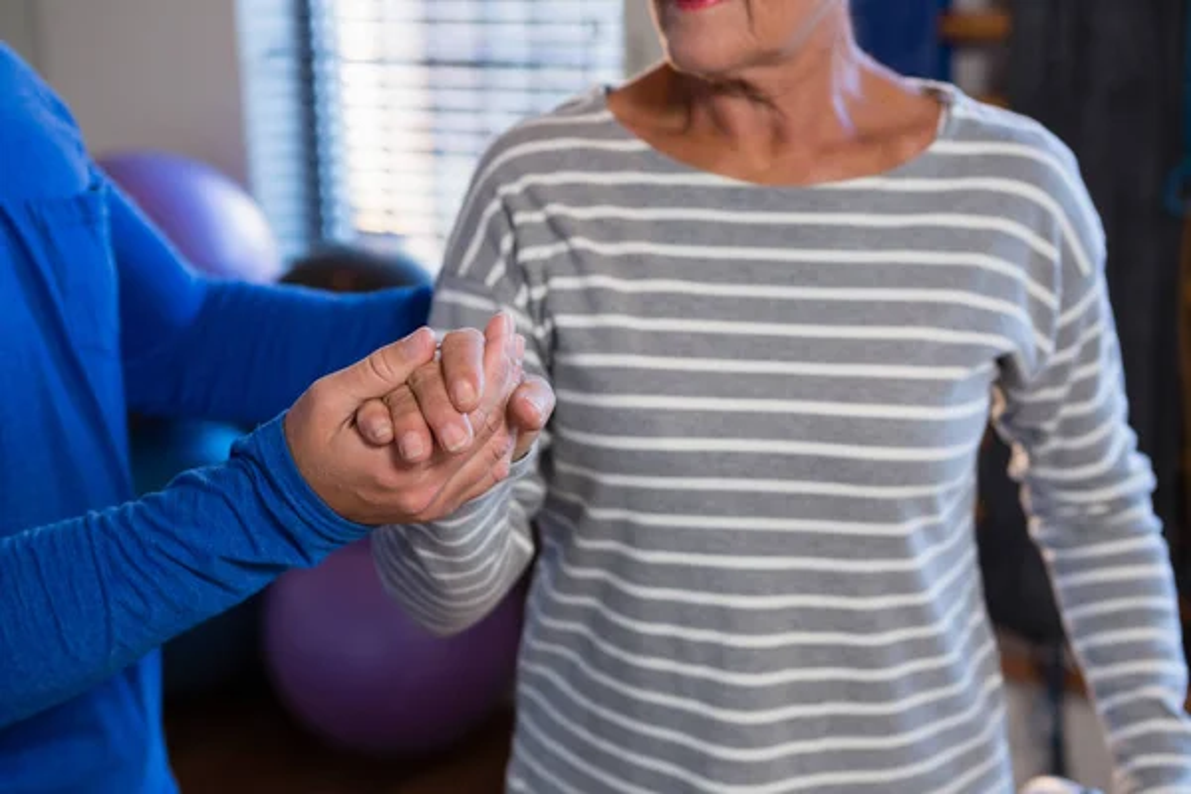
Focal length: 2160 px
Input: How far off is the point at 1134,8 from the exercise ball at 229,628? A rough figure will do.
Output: 199 cm
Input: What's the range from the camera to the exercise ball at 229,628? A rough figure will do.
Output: 404 cm
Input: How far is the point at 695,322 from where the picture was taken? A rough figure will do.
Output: 216 cm
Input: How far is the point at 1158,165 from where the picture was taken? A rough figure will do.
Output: 390 cm
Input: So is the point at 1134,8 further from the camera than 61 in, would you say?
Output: Yes
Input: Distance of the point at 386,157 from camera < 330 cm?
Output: No
